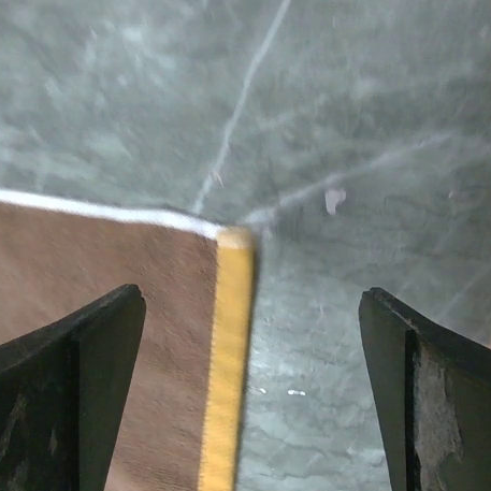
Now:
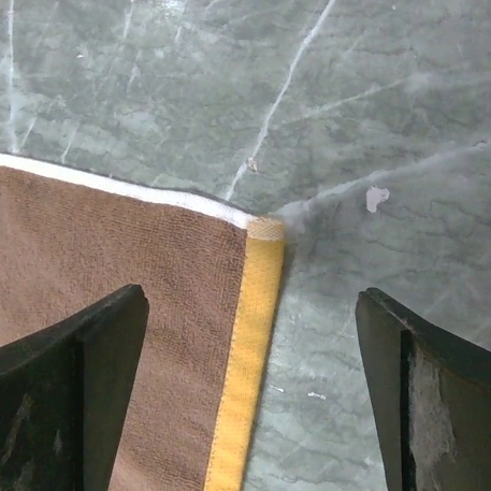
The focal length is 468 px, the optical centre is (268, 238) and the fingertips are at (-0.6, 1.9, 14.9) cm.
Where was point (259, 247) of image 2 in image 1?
[230, 255]
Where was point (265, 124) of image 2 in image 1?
[226, 138]
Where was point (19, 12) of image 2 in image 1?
out of view
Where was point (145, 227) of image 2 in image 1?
[122, 245]
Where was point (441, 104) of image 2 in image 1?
[385, 108]
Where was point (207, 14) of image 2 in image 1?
[164, 41]
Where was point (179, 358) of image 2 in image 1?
[164, 368]
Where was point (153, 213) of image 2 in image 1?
[127, 231]
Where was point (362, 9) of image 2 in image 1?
[306, 25]
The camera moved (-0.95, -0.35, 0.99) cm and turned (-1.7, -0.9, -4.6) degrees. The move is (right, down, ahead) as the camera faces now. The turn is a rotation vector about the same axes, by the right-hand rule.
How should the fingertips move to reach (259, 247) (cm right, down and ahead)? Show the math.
Match in image 1: (230, 255)
Lens distortion: small
With the camera's turn undone = (230, 255) rotated by (1.7, 0.9, 4.6) degrees = (237, 238)
Disparity in x = 237 - 259 = -22 px
Pixels from centre = 237 - 268 = -31 px
Depth = (focal length · move right - pixels from centre · move ahead) / disparity = (468 · (-0.95) - (-31) · 0.99) / (-22) = (-444.6 - (-30.69)) / (-22) = -413.91 / (-22) = 18.8 cm
Right of the camera = (x - centre x) · depth / focal length = (259 - 268) · 18.8 / 468 = -0.4 cm
Down from the camera = (y - centre y) · depth / focal length = (247 - 238) · 18.8 / 468 = 0.4 cm
From the fingertips = (right, down, depth) - fingertips = (-0.4, 0.4, 18.8) - (-0.6, 1.9, 14.9) = (0.2, -1.5, 3.9) cm
Is that point where the fingertips would close? no
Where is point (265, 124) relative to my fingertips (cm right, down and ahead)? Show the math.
Match in image 1: (226, 138)
Lens distortion: small
With the camera's turn undone = (226, 138) rotated by (1.7, 0.9, 4.6) degrees = (242, 121)
Disparity in x = 242 - 265 = -23 px
Pixels from centre = 242 - 268 = -26 px
Depth = (focal length · move right - pixels from centre · move ahead) / disparity = (468 · (-0.95) - (-26) · 0.99) / (-23) = (-444.6 - (-25.74)) / (-23) = -418.86 / (-23) = 18.2 cm
Right of the camera = (x - centre x) · depth / focal length = (265 - 268) · 18.2 / 468 = -0.1 cm
Down from the camera = (y - centre y) · depth / focal length = (124 - 238) · 18.2 / 468 = -4.4 cm
From the fingertips = (right, down, depth) - fingertips = (-0.1, -4.4, 18.2) - (-0.6, 1.9, 14.9) = (0.5, -6.3, 3.3) cm
Is that point where the fingertips would close? no
